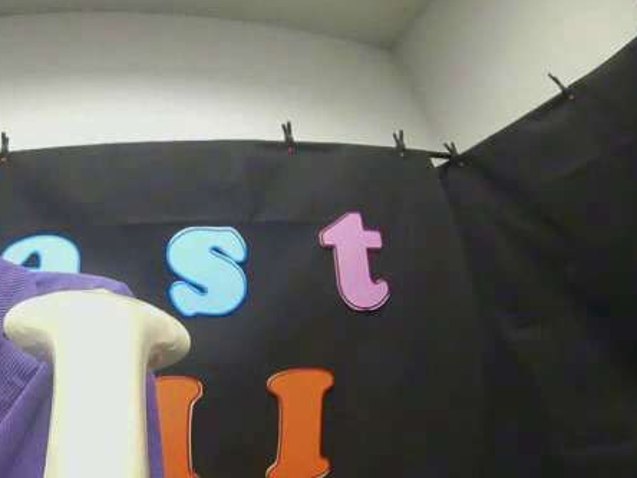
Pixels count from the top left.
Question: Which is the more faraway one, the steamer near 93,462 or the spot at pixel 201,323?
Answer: the spot at pixel 201,323

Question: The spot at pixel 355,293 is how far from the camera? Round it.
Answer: 126 centimeters

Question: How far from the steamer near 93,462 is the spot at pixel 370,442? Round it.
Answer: 117 centimeters

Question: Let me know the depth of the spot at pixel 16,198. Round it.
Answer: 105 centimeters

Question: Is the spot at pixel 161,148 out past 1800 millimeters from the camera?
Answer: nope

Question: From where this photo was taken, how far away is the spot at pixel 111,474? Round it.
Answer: 10 centimeters

